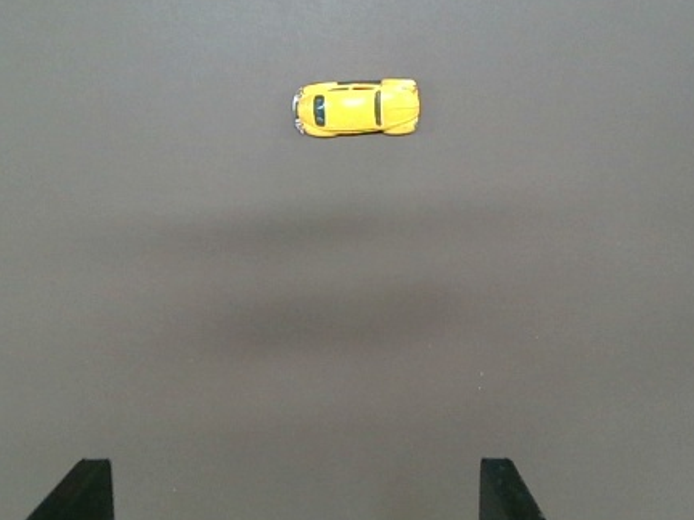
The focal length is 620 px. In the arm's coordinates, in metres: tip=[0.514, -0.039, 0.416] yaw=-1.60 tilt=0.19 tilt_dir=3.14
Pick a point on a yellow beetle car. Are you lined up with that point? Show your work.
Yellow beetle car: at (330, 109)
Spot straight below the gripper: (323, 172)
Gap right in the picture ≈ 0.008 m
Gap up in the picture ≈ 0.059 m
Picture right, in the arm's axes = (cos(yaw), sin(yaw)) = (cos(-1.60), sin(-1.60)) = (-0.029, -1.000)
Picture up, in the arm's axes = (-sin(yaw), cos(yaw)) = (1.000, -0.029)
Move = gap right × picture right + gap up × picture up = 0.008 × (-0.029, -1.000) + 0.059 × (1.000, -0.029) = (0.059, -0.010) m
Goal = tip + move = (0.514, -0.039) + (0.059, -0.010) = (0.573, -0.049) m
Distance to move = √(0.059² + (-0.010)²) = 0.060 m
Lined up (within 0.02 m)? 0.060 ≥ 0.02, so no
